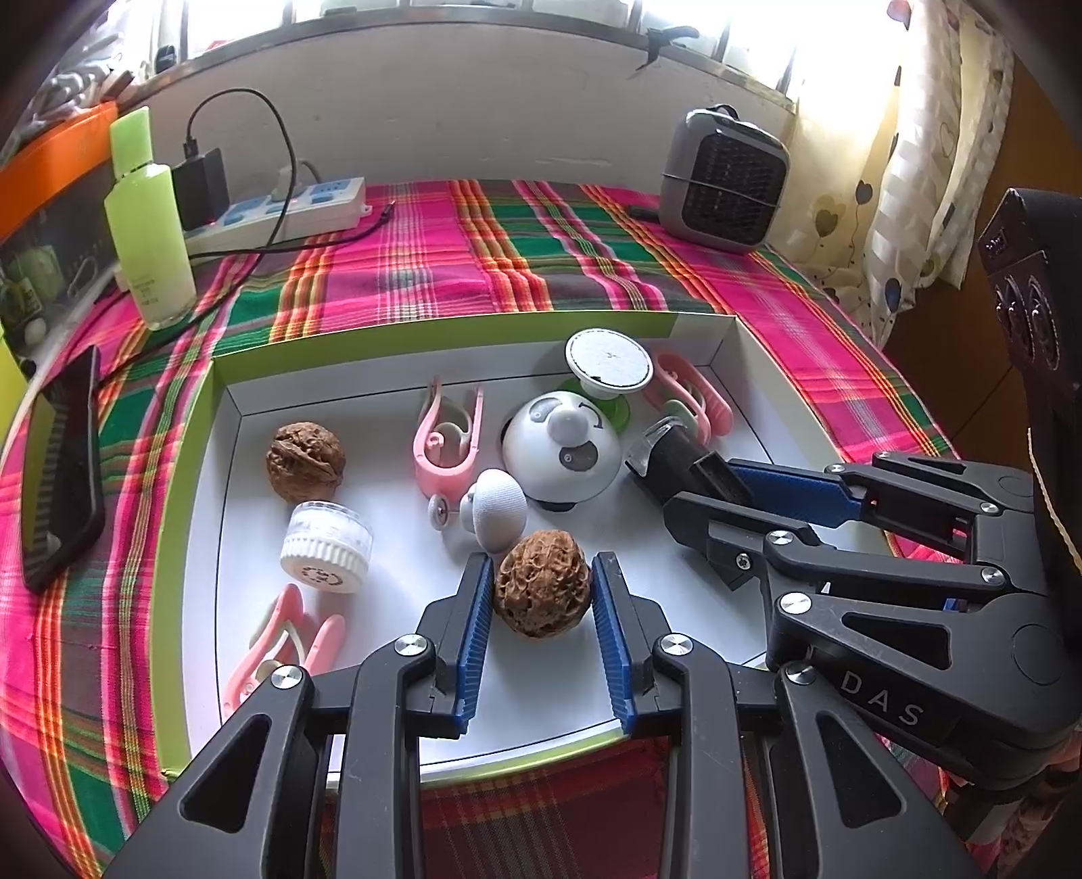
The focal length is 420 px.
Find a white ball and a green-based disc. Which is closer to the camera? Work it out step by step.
White ball: at (498, 508), depth: about 11.8 cm
Green-based disc: at (609, 359), depth: about 15.0 cm
Comparison: 11.8 < 15.0
Closer: white ball
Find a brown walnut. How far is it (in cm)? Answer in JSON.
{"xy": [539, 592], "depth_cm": 10.0}
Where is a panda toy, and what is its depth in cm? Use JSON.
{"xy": [562, 447], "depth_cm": 13.9}
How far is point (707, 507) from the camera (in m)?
0.123
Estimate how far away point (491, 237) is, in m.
0.276
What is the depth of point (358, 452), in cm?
14.8
